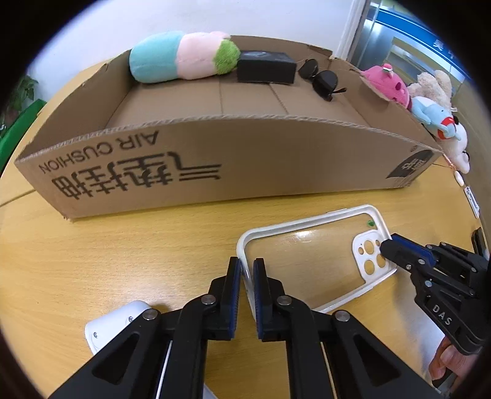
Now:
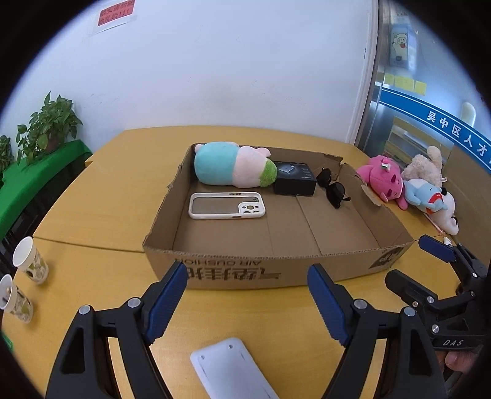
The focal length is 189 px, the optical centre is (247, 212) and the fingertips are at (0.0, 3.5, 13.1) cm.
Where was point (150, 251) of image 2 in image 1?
[19, 166]
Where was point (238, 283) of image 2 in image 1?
[150, 195]
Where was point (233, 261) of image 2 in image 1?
[105, 142]
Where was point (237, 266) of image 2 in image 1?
[121, 154]
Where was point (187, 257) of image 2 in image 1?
[48, 156]
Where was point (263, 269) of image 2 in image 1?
[175, 155]
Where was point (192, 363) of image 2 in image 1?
[86, 342]
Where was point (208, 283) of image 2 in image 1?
[106, 202]
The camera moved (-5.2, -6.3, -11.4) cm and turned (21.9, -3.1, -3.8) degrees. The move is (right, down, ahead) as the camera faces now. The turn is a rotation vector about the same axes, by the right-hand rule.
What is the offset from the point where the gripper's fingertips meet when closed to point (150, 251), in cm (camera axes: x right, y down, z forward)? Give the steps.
In image 1: (19, 166)
Lens distortion: too large to triangulate
Depth by eye ≈ 18.3 cm
Right of the camera ≈ -10.5 cm
Down from the camera ≈ 4.3 cm
From the fingertips = (right, down, depth) − fingertips = (-10.5, 4.3, 18.3) − (0.0, 3.5, 13.1) = (-10.5, 0.8, 5.2) cm
Between the fingers? no
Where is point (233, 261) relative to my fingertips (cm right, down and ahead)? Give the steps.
In image 1: (105, 142)
Lens distortion: too large to triangulate
Depth by eye ≈ 19.8 cm
Right of the camera ≈ -1.5 cm
Down from the camera ≈ 5.3 cm
From the fingertips = (right, down, depth) − fingertips = (-1.5, 5.3, 19.8) − (0.0, 3.5, 13.1) = (-1.5, 1.8, 6.7) cm
Between the fingers? no
